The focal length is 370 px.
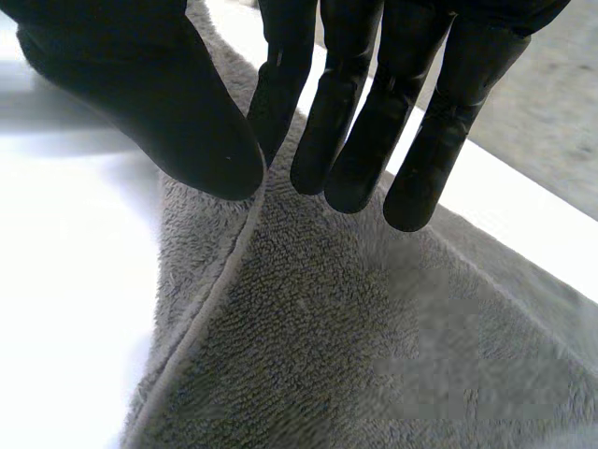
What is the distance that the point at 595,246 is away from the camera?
49.2 centimetres

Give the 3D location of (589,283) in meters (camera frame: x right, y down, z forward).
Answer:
(0.343, 0.073, 0.426)

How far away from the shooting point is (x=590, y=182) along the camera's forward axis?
552 mm

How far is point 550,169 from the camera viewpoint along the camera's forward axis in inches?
22.92

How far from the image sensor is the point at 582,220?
54.2 centimetres

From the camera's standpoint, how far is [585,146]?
54.6cm

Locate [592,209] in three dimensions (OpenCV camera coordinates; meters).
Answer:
(0.454, -0.019, 0.556)

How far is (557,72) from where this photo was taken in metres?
0.548

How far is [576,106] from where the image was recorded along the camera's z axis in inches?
21.36

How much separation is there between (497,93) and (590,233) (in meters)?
0.261

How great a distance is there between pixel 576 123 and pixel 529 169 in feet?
0.295

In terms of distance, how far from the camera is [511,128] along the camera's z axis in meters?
0.606

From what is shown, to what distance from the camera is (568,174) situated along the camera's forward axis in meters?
0.567

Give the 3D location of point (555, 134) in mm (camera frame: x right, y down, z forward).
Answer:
(405, -136, 568)
